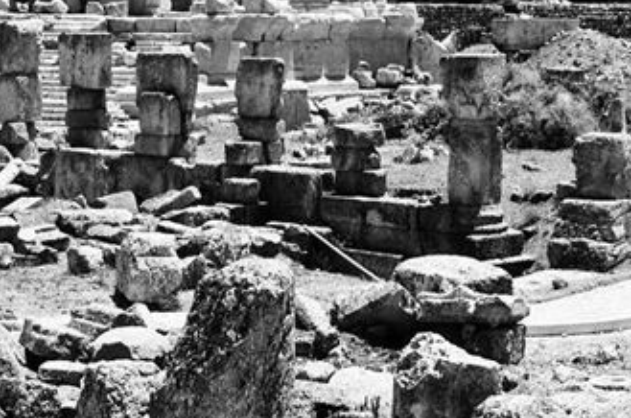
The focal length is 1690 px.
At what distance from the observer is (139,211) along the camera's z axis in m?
20.7

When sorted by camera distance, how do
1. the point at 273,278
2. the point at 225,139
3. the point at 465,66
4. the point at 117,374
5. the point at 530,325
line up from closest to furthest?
the point at 273,278 → the point at 117,374 → the point at 530,325 → the point at 465,66 → the point at 225,139

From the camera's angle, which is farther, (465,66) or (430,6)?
(430,6)

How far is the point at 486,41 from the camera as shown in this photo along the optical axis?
45.8 m

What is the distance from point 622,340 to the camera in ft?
49.1

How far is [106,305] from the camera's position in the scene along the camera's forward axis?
50.4 feet

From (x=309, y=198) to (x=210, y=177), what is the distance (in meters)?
1.56

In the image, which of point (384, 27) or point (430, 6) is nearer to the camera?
point (384, 27)

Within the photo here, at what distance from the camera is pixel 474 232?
18408 millimetres

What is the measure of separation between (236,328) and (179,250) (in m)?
8.55

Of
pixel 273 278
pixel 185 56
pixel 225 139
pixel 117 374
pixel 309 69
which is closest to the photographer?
pixel 273 278

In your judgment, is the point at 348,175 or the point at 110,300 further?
the point at 348,175

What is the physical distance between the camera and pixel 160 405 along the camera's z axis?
9.54m

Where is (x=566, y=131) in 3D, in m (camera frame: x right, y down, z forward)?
(3.93, -1.21, 26.34)

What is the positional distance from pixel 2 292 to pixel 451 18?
111ft

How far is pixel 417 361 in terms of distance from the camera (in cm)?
1146

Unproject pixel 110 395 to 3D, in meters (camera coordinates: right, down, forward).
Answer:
(-1.38, 1.25, 11.39)

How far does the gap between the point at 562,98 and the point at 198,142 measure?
643cm

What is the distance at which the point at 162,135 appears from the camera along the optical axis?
2203 cm

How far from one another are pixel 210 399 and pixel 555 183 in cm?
1404

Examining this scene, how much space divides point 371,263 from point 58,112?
1226cm

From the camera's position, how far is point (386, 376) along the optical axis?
12944 millimetres

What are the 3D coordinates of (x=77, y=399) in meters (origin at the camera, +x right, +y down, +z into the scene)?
(-1.68, 1.35, 12.02)
